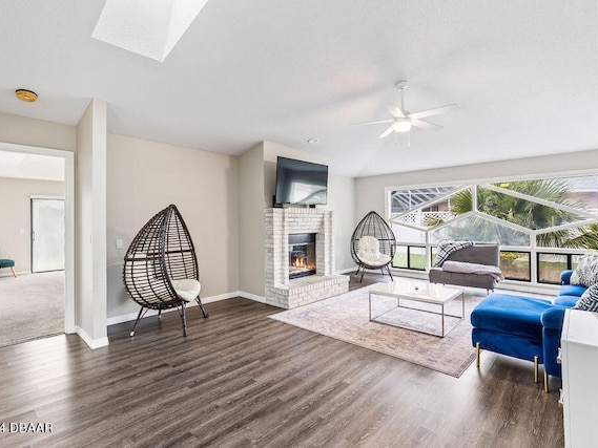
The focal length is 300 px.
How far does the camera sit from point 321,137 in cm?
501

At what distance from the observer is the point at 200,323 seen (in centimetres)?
387

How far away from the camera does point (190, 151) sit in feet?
15.6

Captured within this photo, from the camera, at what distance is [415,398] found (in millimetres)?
2225

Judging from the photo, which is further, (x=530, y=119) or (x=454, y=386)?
(x=530, y=119)

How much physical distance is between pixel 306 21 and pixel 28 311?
5471 mm

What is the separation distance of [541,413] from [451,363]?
76 cm

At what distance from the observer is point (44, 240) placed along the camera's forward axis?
26.7ft

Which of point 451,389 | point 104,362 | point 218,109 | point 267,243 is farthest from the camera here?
point 267,243

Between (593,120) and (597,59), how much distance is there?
4.94ft

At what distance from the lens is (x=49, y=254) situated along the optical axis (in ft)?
26.9

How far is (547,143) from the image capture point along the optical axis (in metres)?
4.68

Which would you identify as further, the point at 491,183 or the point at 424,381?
the point at 491,183

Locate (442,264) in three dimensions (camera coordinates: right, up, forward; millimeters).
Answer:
(2672, -763, 5473)

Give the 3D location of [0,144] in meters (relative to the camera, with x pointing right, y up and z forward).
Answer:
(-3.18, 0.85, 3.18)

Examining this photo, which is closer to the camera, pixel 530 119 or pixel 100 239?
pixel 100 239

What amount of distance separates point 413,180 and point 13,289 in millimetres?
8686

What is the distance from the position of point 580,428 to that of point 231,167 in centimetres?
505

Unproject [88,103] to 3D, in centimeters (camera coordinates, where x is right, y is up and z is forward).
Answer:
(-229, 132, 324)

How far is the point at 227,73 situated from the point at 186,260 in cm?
270

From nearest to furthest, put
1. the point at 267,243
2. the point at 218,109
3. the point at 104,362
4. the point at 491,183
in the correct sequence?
the point at 104,362
the point at 218,109
the point at 267,243
the point at 491,183

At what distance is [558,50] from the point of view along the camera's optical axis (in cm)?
271

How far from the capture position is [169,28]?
8.96ft
